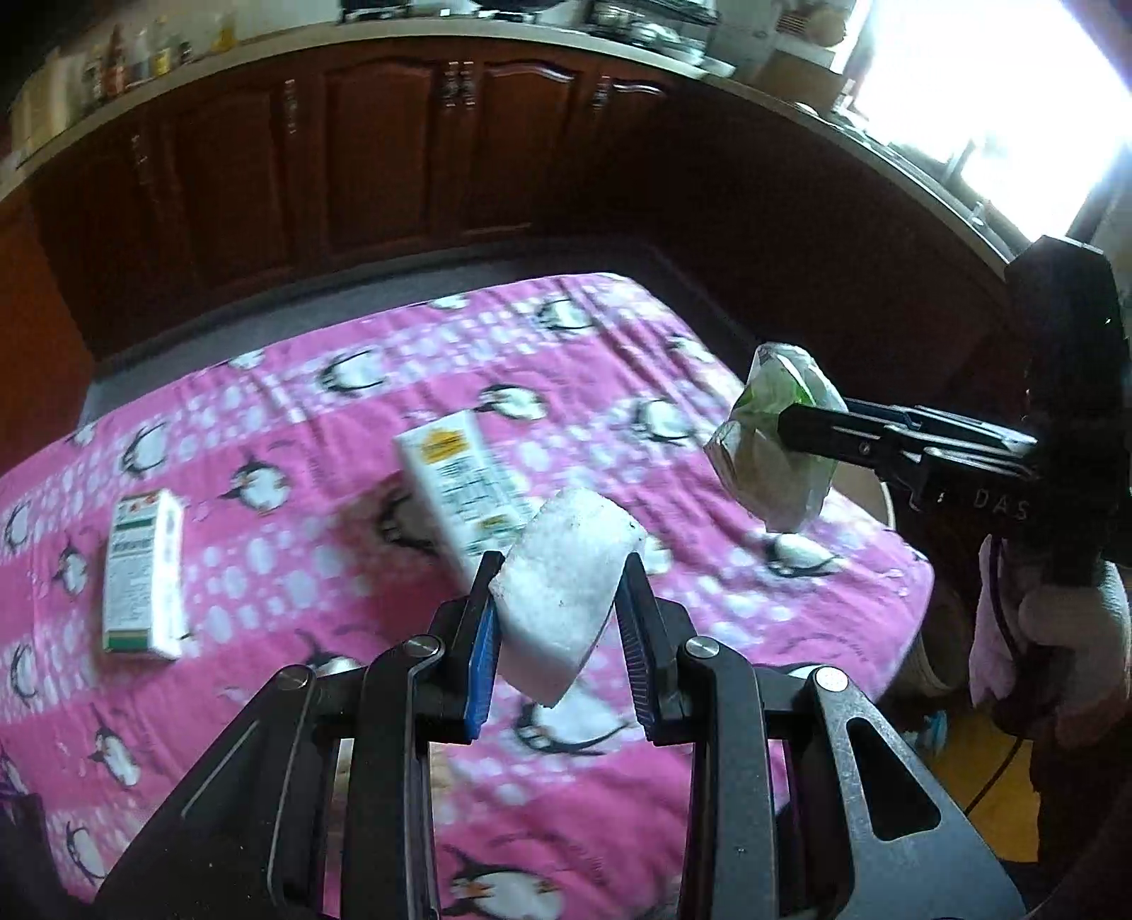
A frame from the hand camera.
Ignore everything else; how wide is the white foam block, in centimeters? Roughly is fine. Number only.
3
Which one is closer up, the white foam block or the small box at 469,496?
white foam block
